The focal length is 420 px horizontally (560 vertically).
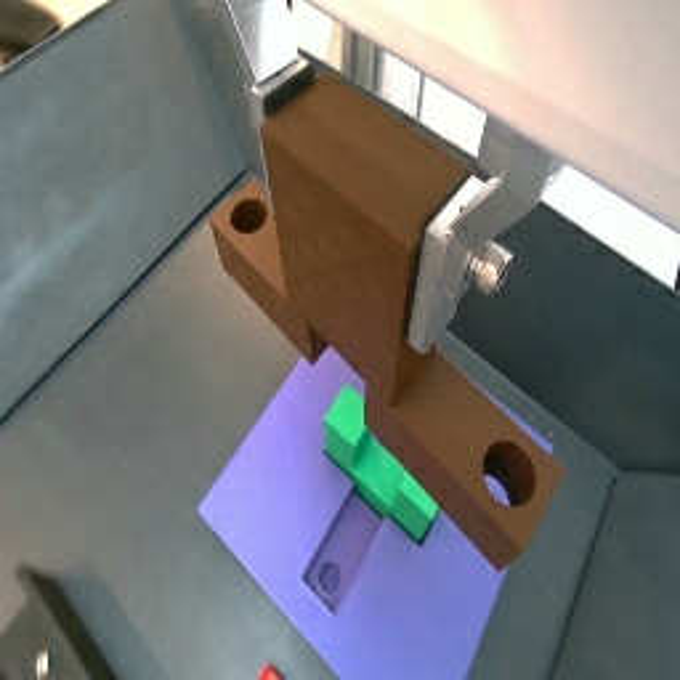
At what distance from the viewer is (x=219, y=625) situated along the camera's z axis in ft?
1.212

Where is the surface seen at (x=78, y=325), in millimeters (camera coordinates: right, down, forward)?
(-294, -12, 475)

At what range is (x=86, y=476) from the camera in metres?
0.420

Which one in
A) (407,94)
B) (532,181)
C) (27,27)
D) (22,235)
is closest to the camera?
(532,181)

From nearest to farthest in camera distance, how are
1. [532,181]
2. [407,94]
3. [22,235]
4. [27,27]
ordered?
[532,181], [22,235], [407,94], [27,27]

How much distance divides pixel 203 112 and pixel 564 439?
53.4cm

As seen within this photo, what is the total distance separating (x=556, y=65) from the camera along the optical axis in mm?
62

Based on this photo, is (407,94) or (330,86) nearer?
(330,86)

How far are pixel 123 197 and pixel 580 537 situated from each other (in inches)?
22.67

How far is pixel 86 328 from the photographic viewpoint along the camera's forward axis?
0.480 meters

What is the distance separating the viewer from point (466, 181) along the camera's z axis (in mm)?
118

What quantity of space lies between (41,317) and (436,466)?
47.2cm

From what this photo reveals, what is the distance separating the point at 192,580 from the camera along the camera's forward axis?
15.12 inches

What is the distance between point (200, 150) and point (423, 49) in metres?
0.534

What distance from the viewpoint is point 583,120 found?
62mm

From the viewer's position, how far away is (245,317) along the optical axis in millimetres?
496

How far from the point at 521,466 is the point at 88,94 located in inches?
21.27

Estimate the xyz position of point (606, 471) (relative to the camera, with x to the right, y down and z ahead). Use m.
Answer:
(0.286, 0.103, 0.428)

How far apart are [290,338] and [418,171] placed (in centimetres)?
11.0

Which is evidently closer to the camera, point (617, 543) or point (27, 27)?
point (617, 543)

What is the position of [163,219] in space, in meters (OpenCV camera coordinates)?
(-0.215, -0.115, 0.525)

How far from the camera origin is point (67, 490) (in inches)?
16.34
